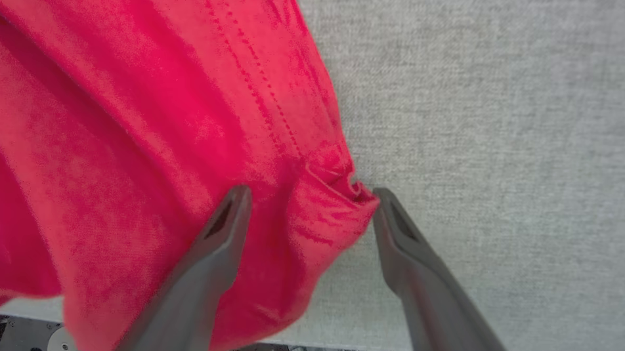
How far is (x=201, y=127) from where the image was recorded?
0.10 meters

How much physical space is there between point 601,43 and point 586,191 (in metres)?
0.05

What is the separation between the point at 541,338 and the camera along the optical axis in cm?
12.9

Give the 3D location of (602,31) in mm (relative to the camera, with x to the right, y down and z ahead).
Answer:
(88, -44, 96)

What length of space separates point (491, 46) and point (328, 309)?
105mm

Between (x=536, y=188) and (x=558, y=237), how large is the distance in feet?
0.07

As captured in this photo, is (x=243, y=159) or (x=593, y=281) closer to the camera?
(x=243, y=159)

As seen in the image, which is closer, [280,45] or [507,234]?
[280,45]

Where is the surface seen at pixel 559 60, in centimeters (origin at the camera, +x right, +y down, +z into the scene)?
(7.6, -3.5, 9.8)

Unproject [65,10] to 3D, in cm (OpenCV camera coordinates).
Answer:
(-7.0, -4.7, 8.4)

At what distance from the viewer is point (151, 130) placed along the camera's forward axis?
3.74 inches

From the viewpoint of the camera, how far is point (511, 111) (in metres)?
0.10

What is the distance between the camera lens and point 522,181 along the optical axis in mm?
108

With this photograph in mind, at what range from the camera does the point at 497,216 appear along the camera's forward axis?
0.11 meters

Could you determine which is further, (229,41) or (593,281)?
(593,281)

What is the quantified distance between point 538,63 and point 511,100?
13 mm

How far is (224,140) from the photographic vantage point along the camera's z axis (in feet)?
0.32

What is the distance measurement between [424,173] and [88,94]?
0.360ft

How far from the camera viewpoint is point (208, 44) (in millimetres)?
89

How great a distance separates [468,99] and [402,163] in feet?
0.09

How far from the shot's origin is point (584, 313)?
125mm
